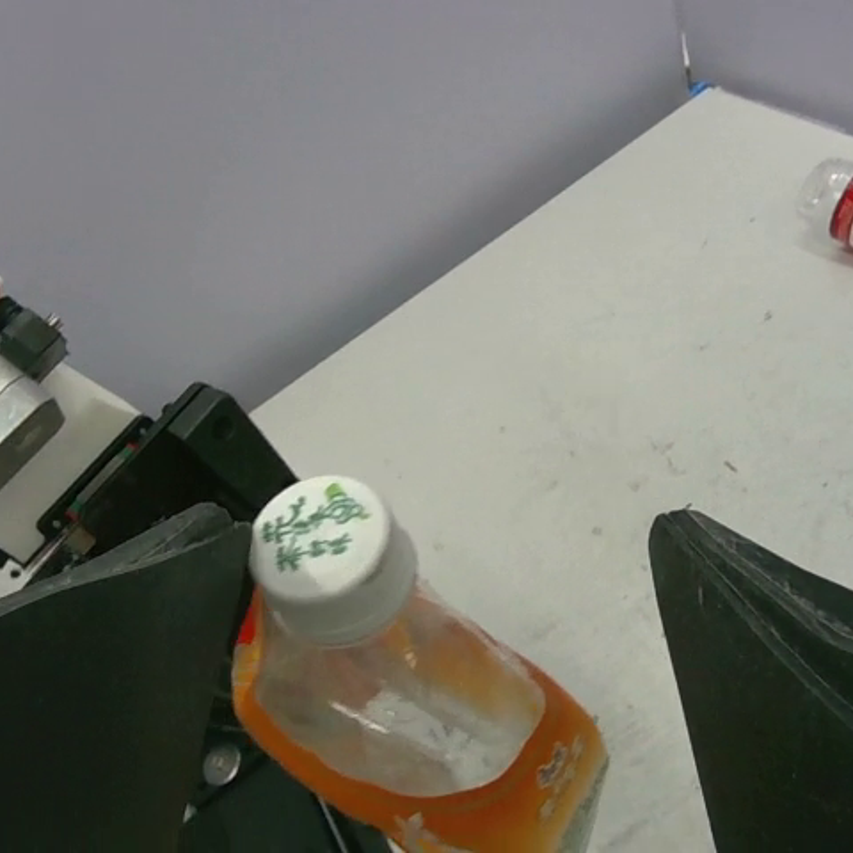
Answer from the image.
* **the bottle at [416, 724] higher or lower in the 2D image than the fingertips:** lower
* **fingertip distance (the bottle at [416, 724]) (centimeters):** 5
